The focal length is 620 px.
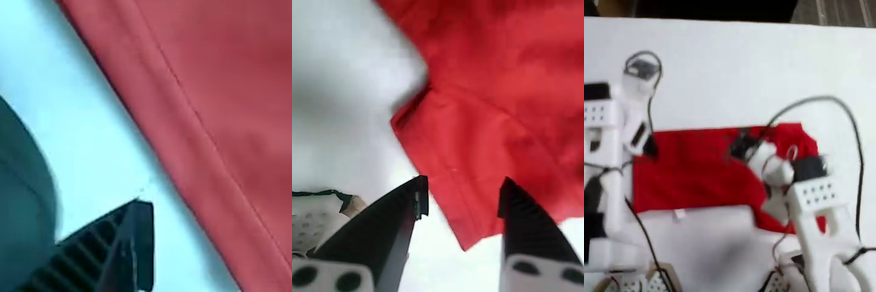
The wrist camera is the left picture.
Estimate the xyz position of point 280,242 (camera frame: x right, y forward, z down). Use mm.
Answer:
(43, 201, 31)

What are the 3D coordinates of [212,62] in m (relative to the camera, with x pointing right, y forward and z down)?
(0.019, 0.178, -0.024)

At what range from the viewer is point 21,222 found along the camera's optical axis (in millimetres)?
177

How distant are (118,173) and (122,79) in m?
0.03

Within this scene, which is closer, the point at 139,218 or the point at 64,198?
the point at 139,218

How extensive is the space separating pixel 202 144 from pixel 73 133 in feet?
0.13

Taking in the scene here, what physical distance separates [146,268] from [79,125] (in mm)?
73

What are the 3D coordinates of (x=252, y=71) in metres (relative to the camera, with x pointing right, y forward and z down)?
(0.031, 0.179, -0.021)

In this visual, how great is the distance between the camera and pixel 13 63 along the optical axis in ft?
0.60

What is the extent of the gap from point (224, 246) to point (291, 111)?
49mm

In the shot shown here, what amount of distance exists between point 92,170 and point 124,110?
0.076 ft

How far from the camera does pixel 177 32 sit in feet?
0.57

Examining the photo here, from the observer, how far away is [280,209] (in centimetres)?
19.7

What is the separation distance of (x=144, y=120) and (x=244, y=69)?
0.03 metres

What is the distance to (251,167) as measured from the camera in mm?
191

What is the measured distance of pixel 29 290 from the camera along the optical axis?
10.3 cm

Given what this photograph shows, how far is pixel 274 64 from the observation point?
7.00 inches

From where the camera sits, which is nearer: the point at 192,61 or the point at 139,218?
the point at 139,218

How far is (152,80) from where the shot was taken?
18.0 cm

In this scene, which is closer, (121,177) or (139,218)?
(139,218)

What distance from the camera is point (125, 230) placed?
12.2 cm
